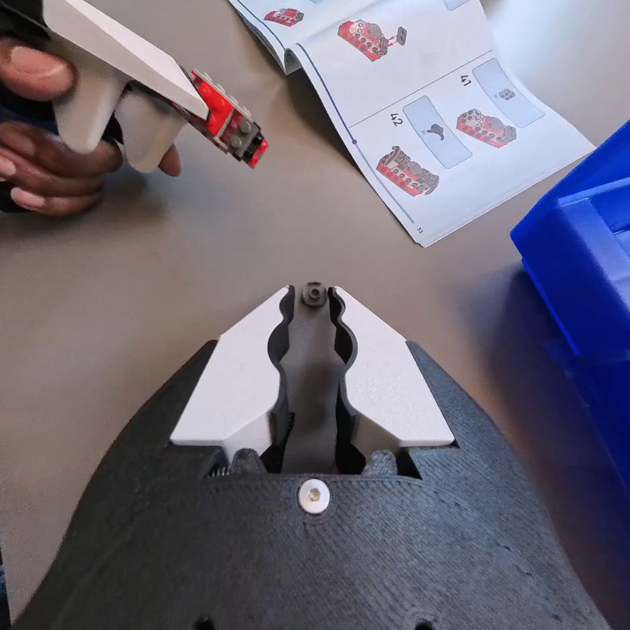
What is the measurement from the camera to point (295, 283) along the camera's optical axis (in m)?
0.165

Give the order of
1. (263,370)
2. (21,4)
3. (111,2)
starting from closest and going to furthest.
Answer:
(263,370) → (21,4) → (111,2)

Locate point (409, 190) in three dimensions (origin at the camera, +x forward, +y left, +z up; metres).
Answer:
(0.172, -0.062, 0.081)

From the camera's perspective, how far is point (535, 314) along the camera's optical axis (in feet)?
0.472

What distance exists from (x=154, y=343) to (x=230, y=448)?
0.130 metres

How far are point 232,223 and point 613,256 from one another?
190 mm

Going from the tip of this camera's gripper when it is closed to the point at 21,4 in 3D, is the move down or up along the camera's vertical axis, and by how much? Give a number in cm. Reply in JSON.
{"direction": "up", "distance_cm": 10.6}

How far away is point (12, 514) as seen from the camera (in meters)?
0.147

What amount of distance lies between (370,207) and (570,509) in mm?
185

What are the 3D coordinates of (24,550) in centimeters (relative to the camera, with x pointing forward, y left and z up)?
(14.2, 15.6, -12.6)

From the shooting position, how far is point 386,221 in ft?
0.553

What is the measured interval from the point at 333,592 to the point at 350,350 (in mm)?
66

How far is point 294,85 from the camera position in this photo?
208 mm

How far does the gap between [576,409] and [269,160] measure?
0.769 ft

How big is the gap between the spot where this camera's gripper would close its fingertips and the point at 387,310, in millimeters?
45

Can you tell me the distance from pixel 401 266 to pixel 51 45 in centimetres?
19.8

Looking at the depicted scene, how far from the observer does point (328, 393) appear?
146mm

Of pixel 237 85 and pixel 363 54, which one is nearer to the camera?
pixel 363 54

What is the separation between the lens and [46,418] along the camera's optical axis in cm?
16.0

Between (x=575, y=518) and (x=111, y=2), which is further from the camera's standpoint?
(x=111, y=2)

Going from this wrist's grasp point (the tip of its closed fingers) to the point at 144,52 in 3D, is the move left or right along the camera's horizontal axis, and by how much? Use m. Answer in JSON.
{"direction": "left", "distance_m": 0.071}

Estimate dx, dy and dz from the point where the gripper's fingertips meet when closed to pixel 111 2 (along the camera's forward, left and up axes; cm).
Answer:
(11.0, 20.1, 29.6)

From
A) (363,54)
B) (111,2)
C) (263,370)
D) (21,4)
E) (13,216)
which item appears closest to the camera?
(263,370)

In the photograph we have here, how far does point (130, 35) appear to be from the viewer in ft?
0.366

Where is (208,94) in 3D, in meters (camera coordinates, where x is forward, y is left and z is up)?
(0.125, 0.050, 0.104)

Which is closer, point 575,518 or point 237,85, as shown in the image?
point 575,518

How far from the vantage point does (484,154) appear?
172mm
